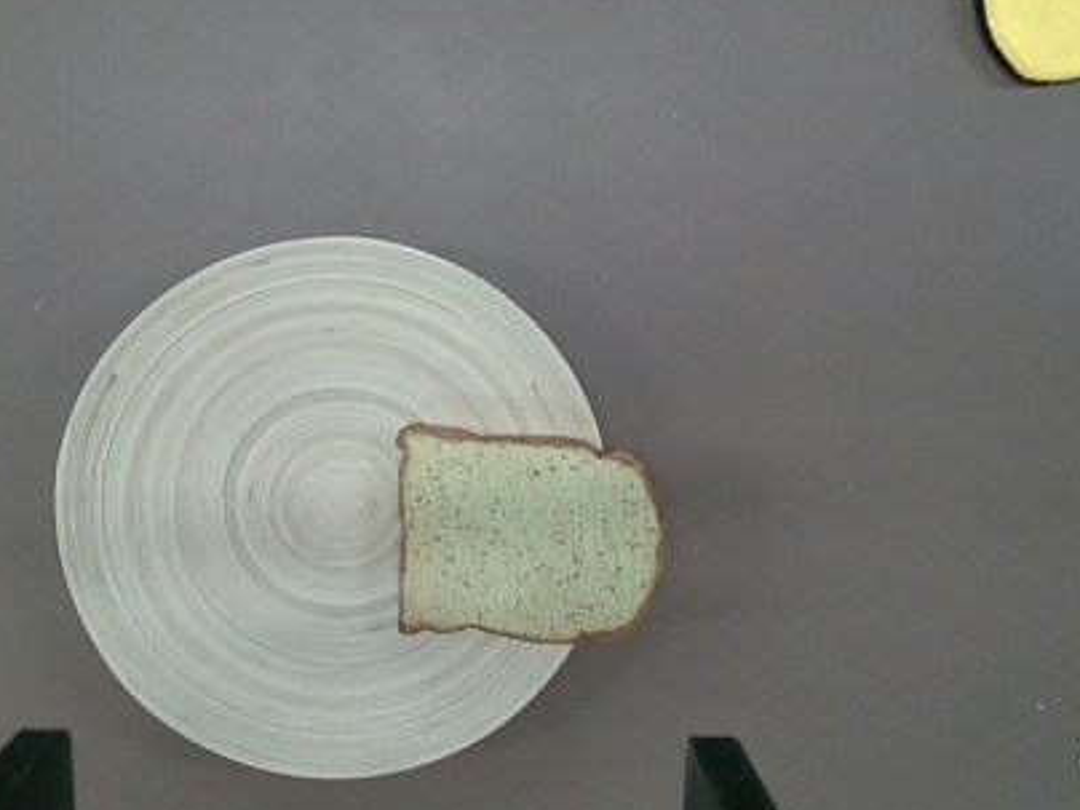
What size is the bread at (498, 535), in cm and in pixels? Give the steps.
Real size: about 14.0 cm
Opposite edges: (401, 526), (662, 552)
Apparent size = sqrt((662 - 401)^2 + (552 - 526)^2) = 262 px
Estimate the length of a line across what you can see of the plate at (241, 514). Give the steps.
Real size: about 29.7 cm
Opposite edges: (284, 772), (354, 240)
Apparent size = sqrt((354 - 284)^2 + (772 - 240)^2) = 537 px
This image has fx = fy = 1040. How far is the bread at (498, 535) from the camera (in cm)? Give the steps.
Distance = focal length * real size / apparent size = 1040 * 14.0 / 262 = 55.6 cm
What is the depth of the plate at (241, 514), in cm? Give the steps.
Distance = focal length * real size / apparent size = 1040 * 29.7 / 537 = 57.5 cm
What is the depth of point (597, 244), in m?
0.582
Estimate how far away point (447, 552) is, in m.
0.563
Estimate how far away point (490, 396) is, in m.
0.569
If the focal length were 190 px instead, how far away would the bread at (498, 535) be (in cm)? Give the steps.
Distance = focal length * real size / apparent size = 190 * 14.0 / 262 = 10.2 cm
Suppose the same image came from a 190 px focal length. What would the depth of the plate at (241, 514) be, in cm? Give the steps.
Distance = focal length * real size / apparent size = 190 * 29.7 / 537 = 10.5 cm
